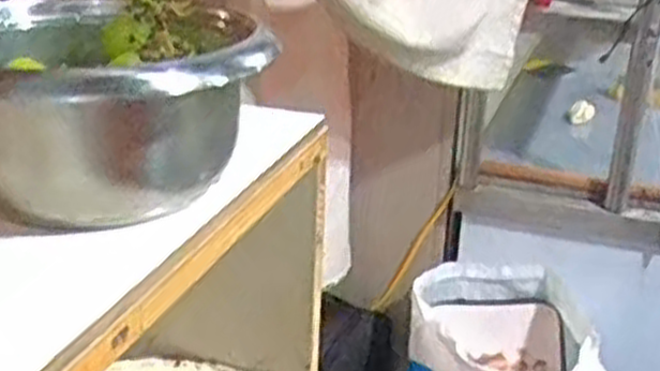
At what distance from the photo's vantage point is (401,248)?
66.79 inches

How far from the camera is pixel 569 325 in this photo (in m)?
1.613

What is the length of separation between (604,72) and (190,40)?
5.736 feet

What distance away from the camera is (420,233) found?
5.533ft

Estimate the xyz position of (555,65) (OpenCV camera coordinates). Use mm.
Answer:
(551, -292, 2137)

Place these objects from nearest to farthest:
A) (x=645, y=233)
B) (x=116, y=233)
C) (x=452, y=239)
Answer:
(x=116, y=233), (x=645, y=233), (x=452, y=239)

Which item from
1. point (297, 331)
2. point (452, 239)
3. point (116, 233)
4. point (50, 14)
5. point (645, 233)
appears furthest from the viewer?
point (452, 239)

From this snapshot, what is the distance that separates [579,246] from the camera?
1.589m

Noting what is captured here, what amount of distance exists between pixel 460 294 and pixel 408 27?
25.08 inches

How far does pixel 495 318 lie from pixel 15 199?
130.8 cm

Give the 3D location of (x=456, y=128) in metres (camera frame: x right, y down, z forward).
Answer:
(0.235, -0.106, 1.612)

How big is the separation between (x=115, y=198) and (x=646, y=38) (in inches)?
46.17

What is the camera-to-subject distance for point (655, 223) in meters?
1.511

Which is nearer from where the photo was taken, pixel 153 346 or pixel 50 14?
pixel 50 14

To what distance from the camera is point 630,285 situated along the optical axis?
1561 mm

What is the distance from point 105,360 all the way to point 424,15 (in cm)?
101.8

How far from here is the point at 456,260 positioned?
167.9cm

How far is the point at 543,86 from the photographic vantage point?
85.19 inches

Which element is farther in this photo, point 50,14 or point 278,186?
point 278,186

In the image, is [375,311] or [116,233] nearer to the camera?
[116,233]

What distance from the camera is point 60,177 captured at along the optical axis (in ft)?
1.332

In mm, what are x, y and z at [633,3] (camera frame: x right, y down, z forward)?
(467, -280, 1352)

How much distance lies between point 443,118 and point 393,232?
0.810 feet
